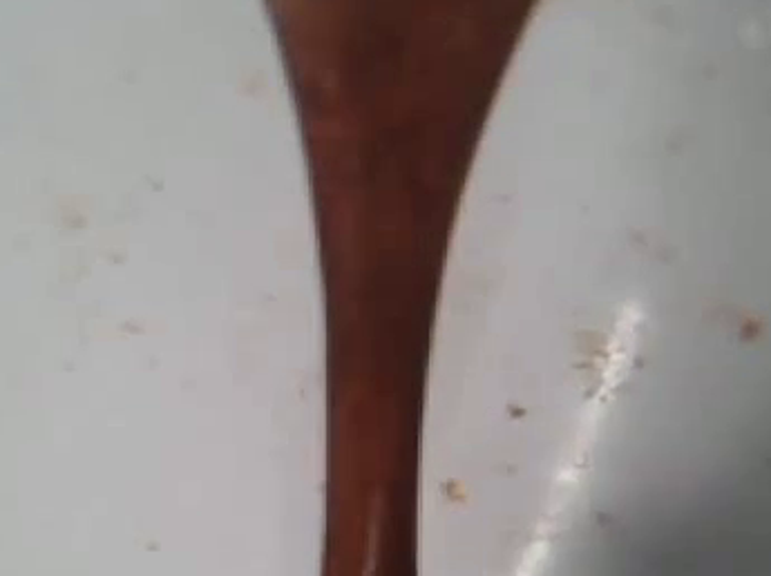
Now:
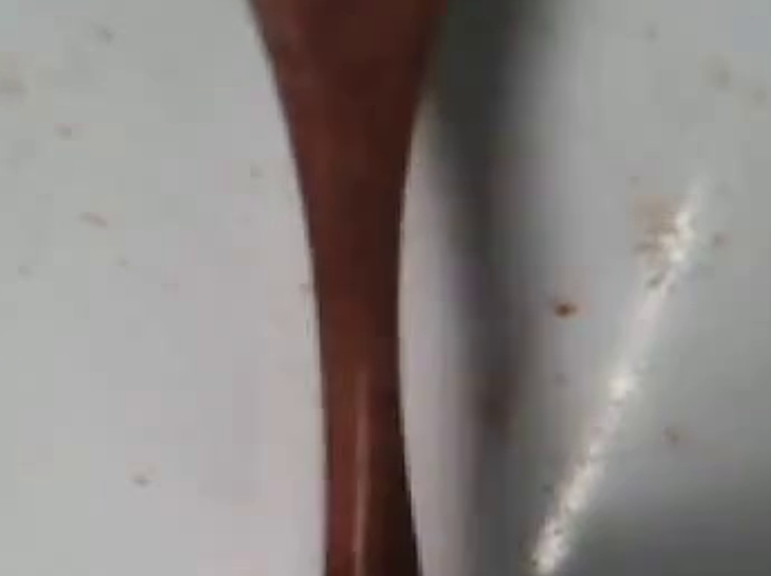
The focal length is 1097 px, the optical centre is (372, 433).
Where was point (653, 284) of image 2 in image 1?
[588, 395]
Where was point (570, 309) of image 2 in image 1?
[522, 412]
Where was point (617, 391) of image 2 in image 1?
[559, 482]
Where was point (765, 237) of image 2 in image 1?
[676, 362]
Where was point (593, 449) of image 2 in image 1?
[539, 530]
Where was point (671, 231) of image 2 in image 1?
[602, 354]
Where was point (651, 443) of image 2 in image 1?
[587, 525]
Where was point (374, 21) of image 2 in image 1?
moved
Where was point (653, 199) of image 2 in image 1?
[588, 330]
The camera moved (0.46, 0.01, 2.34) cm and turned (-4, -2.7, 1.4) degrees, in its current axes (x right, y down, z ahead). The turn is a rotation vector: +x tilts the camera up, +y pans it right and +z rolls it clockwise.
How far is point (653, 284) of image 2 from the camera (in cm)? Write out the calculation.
In image 1: (588, 395)
Lens distortion: small
Without the rotation = (588, 395) rotated by (4, 2.7, -1.4) degrees = (642, 311)
Disparity in y = 311 − 284 = 27 px
Pixels from centre = 311 − 433 = -122 px
Depth = (focal length × move down − pixels from centre × move ahead) / disparity = (1097 × 0.01 − (-122) × 2.34) / 27 = (10.97 − (-285.48)) / 27 = 296.45 / 27 = 11.0 cm
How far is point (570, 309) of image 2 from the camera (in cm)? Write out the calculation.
In image 1: (522, 412)
Lens distortion: small
Without the rotation = (522, 412) rotated by (4, 2.7, -1.4) degrees = (574, 330)
Disparity in y = 330 − 309 = 21 px
Pixels from centre = 330 − 433 = -103 px
Depth = (focal length × move down − pixels from centre × move ahead) / disparity = (1097 × 0.01 − (-103) × 2.34) / 21 = (10.97 − (-241.02)) / 21 = 251.99 / 21 = 12.0 cm
